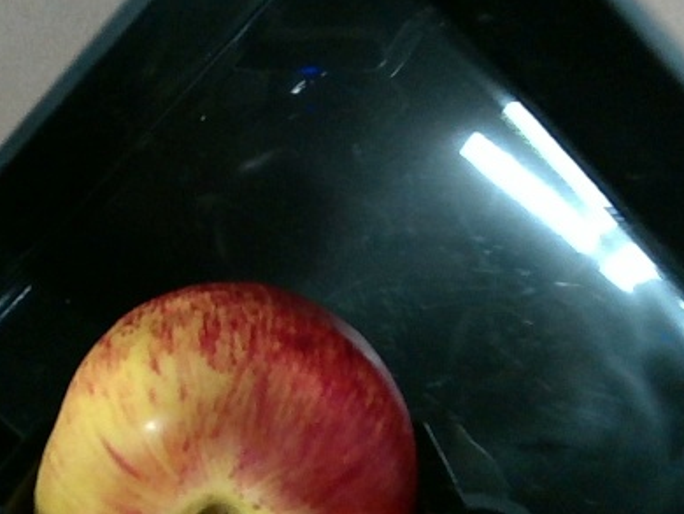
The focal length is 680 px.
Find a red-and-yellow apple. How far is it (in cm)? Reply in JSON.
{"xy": [223, 479], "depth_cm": 11.1}
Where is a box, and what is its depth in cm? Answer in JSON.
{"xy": [497, 225], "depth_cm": 23.2}
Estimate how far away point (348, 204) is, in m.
0.23
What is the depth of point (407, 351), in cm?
24.4
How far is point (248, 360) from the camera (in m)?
0.12
